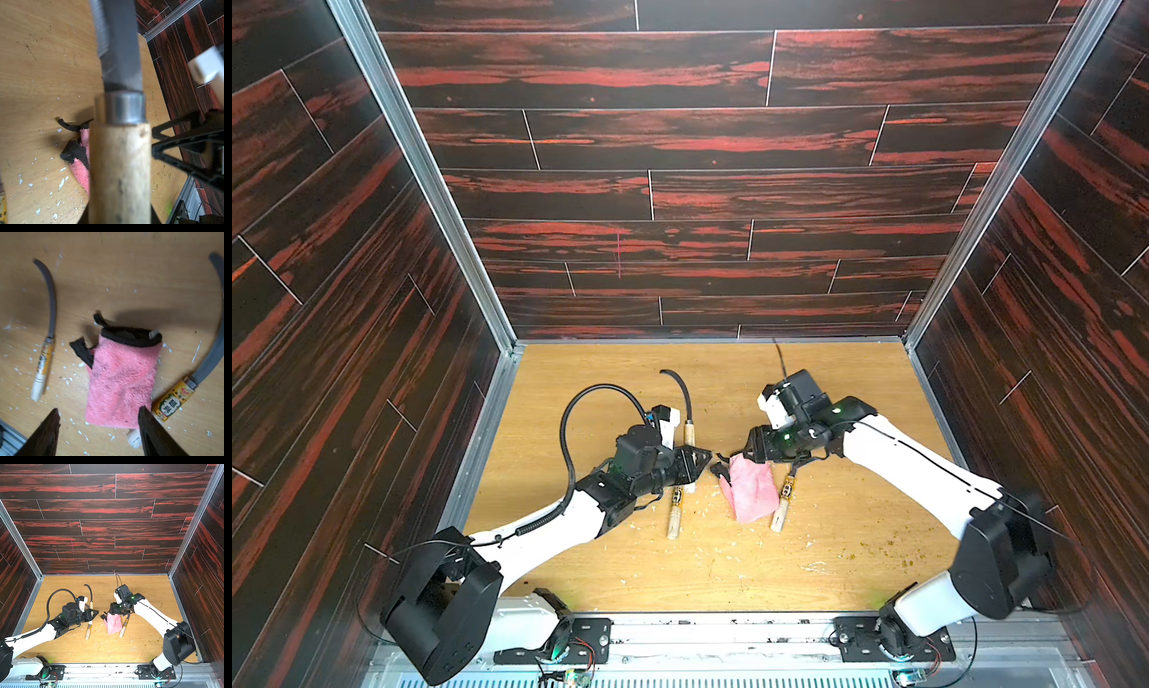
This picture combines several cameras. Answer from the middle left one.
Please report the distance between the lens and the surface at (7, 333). It's about 290 millimetres away.
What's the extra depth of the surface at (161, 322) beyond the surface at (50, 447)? 133 millimetres farther.
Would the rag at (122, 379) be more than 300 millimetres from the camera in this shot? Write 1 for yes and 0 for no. 0
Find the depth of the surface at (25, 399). Somewhere near 293 millimetres.
